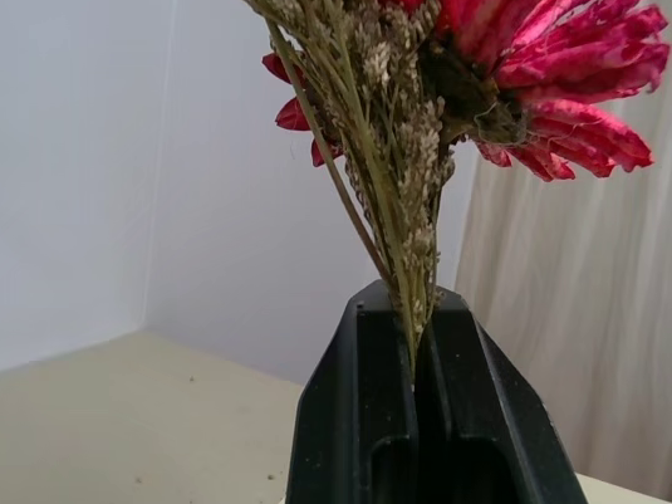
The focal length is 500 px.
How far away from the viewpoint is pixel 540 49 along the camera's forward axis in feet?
0.279

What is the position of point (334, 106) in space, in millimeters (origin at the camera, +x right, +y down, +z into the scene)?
(0, -23, 79)

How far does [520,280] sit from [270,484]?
0.615 meters

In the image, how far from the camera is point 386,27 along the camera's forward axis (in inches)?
3.09

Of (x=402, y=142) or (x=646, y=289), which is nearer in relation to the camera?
(x=402, y=142)

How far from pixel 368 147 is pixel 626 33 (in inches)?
1.94

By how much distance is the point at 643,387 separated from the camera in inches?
33.01

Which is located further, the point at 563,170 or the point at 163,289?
the point at 163,289

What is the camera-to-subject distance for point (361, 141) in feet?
0.253

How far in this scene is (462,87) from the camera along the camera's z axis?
0.085m

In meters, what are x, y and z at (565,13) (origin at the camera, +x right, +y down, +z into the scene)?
(0.043, -0.045, 0.092)

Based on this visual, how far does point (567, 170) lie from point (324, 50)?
0.055 metres

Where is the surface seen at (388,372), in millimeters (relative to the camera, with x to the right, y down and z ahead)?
(7, 16, 65)

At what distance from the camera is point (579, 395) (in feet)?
2.885

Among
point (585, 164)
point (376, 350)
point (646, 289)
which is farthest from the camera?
point (646, 289)

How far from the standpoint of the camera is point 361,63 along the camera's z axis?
0.077m

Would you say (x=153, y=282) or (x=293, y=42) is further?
(x=153, y=282)

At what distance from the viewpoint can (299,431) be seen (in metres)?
0.062

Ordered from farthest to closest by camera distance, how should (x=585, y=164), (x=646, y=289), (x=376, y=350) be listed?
1. (x=646, y=289)
2. (x=585, y=164)
3. (x=376, y=350)

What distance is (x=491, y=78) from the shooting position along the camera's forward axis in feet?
0.279

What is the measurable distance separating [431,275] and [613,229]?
886 mm

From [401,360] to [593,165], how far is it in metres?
0.059

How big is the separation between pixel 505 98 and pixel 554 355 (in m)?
0.908
